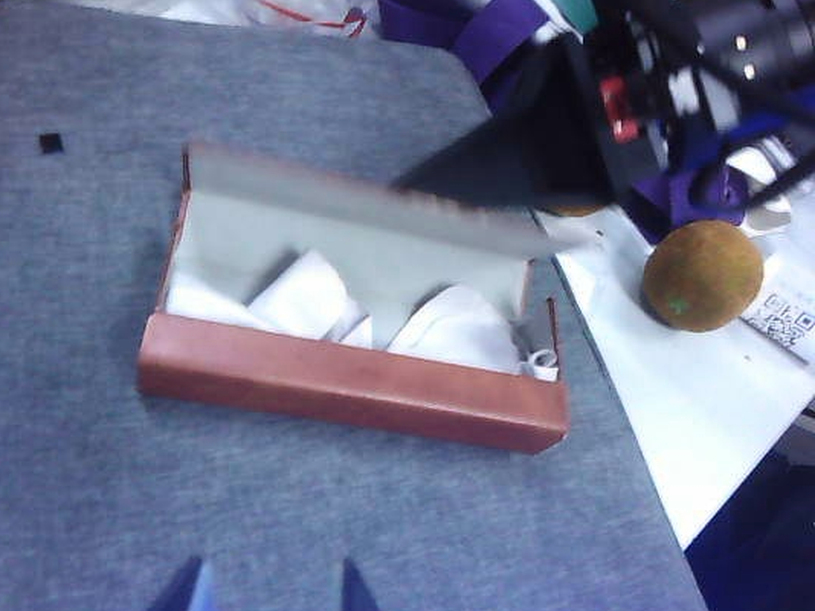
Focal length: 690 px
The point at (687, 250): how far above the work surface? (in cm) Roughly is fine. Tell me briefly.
It's 4 cm up.

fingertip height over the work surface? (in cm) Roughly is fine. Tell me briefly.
The tips are 17 cm up.

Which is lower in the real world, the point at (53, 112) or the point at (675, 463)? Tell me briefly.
It's the point at (675, 463).

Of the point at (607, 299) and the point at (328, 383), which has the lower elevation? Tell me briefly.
It's the point at (607, 299).

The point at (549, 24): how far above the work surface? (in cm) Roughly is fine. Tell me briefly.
Its height is 6 cm.

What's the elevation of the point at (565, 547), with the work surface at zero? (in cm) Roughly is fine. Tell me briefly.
It's 3 cm up.

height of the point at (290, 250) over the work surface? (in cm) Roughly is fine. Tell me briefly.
Its height is 3 cm.

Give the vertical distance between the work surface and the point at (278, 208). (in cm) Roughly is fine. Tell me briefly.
It's 4 cm up.

